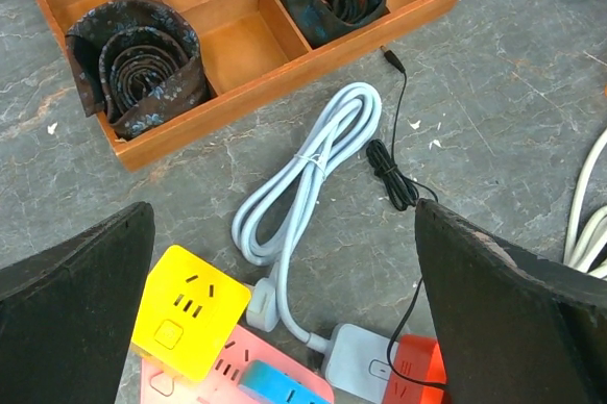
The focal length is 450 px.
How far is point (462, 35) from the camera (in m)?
0.449
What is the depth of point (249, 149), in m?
0.387
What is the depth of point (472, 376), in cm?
10.4
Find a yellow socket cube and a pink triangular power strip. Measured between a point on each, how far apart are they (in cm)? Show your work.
Yellow socket cube: at (194, 302), depth ≈ 26.1 cm
Pink triangular power strip: at (227, 372), depth ≈ 30.2 cm
Gap in the image plane ≈ 6.2 cm
Depth gap = 30.2 - 26.1 = 4.1 cm
Straight-line distance = √(gap in the image plane² + depth gap²) = √(6.2² + 4.1²) = 7.4 cm
